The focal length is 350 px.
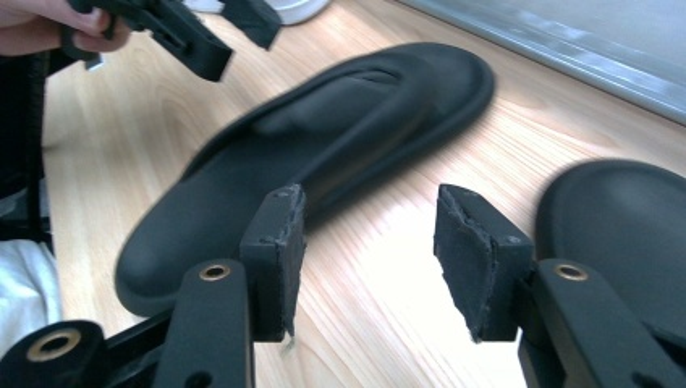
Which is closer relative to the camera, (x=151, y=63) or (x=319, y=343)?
(x=319, y=343)

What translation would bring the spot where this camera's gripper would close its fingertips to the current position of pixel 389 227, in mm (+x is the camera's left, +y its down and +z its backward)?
(-20, 12, -105)

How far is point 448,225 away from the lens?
0.096 meters

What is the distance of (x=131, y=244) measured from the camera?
0.217 meters

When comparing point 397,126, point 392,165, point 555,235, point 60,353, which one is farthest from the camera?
point 392,165

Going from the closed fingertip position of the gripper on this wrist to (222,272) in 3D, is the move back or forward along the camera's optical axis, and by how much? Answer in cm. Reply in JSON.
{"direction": "back", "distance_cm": 4.0}

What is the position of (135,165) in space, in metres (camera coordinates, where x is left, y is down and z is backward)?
(0.177, -0.025, -0.300)

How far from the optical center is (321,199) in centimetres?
20.3

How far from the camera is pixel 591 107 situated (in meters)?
0.234

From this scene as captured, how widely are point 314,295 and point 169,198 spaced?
11.7cm

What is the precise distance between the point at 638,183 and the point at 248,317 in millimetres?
204

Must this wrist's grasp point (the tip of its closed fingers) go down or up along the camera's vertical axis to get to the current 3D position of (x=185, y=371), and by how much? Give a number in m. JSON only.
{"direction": "down", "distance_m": 0.017}

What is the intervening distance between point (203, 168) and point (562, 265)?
0.222 meters

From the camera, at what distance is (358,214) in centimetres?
22.8

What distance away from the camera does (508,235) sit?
0.076 metres

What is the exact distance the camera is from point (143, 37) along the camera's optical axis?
1.384ft

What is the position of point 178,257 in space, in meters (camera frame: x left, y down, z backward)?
(0.097, 0.038, -0.208)

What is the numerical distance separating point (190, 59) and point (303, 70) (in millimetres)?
161

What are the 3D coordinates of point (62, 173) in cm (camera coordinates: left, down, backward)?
(25.4, -1.9, -31.6)

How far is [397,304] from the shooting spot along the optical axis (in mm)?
192

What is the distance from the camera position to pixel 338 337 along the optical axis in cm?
18.9

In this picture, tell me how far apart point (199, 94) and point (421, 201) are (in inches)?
9.43

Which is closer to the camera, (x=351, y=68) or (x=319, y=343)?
(x=319, y=343)

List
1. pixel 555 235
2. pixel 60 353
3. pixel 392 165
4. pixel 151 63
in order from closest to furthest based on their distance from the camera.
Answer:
pixel 60 353 < pixel 555 235 < pixel 392 165 < pixel 151 63

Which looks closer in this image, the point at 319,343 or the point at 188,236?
the point at 319,343

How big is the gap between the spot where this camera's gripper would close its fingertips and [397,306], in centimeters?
9.7

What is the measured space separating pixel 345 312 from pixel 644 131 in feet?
0.703
